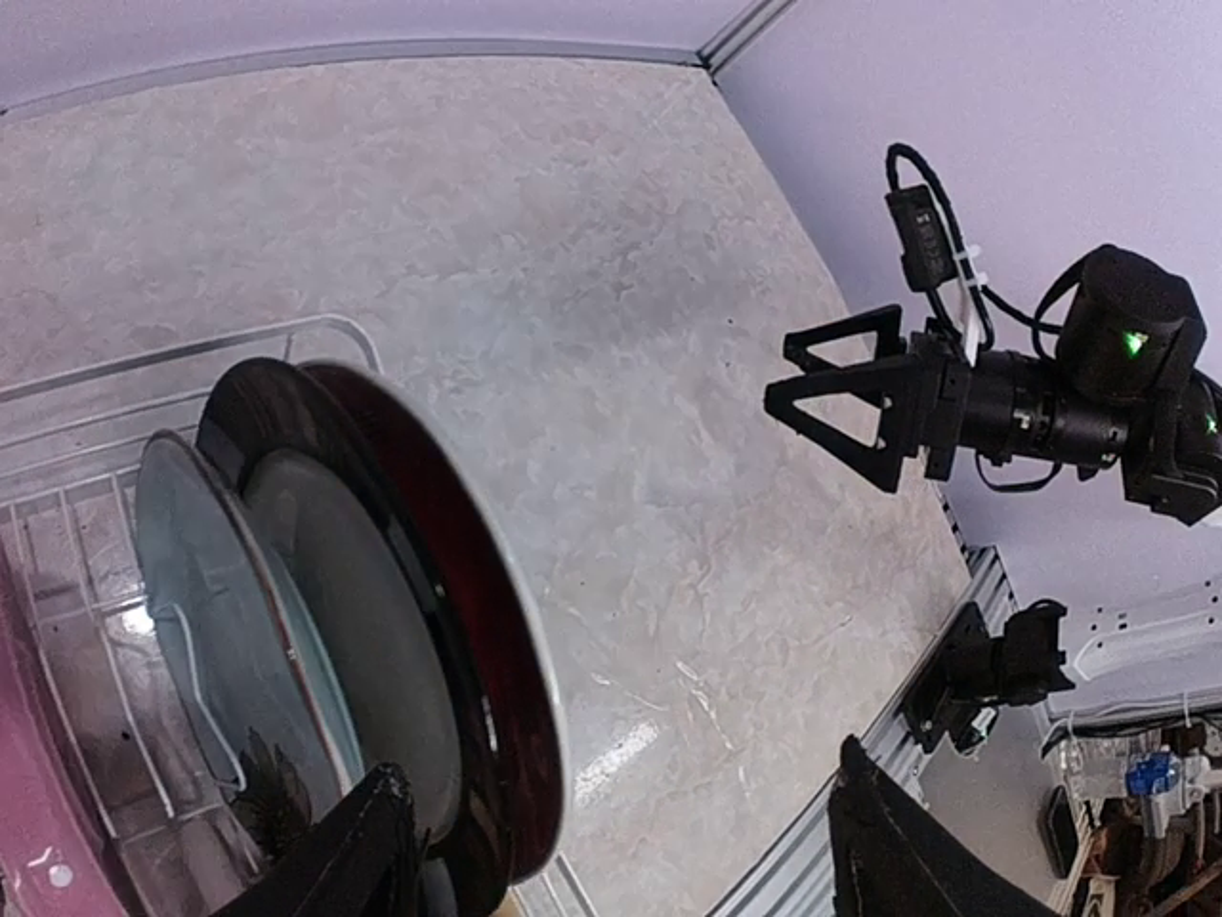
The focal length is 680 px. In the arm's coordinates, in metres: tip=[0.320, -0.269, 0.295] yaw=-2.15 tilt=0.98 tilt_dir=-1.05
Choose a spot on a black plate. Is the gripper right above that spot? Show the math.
Black plate: at (264, 409)
Spot straight below the gripper: (421, 754)
Gap right in the image ≈ -0.055 m
Gap up in the image ≈ 0.102 m
Image right, in the arm's axes = (cos(yaw), sin(yaw)) = (cos(-2.15), sin(-2.15)) = (-0.547, -0.837)
Image up, in the arm's axes = (-sin(yaw), cos(yaw)) = (0.837, -0.547)
Move = gap right × image right + gap up × image up = -0.055 × (-0.547, -0.837) + 0.102 × (0.837, -0.547) = (0.115, -0.010) m
New position = tip + move = (0.320, -0.269) + (0.115, -0.010) = (0.435, -0.279) m
Length of the move = √(0.115² + (-0.010)²) = 0.115 m
Lined up (within 0.02 m)? 0.115 ≥ 0.02, so no
